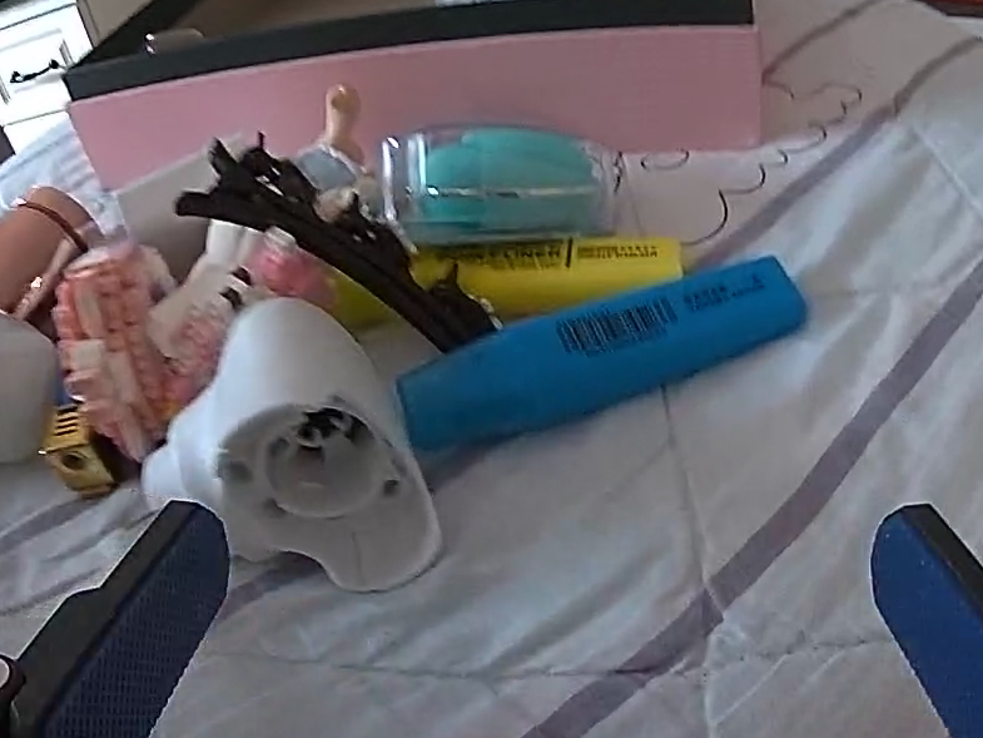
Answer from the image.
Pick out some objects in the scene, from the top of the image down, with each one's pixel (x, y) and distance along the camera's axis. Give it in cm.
teal object in clear case: [480, 184]; 21.2 cm
black branched plastic part: [254, 189]; 18.8 cm
yellow highlighter: [519, 280]; 20.6 cm
blue highlighter: [554, 370]; 17.6 cm
small yellow toy: [88, 464]; 17.3 cm
white plastic part: [264, 520]; 14.8 cm

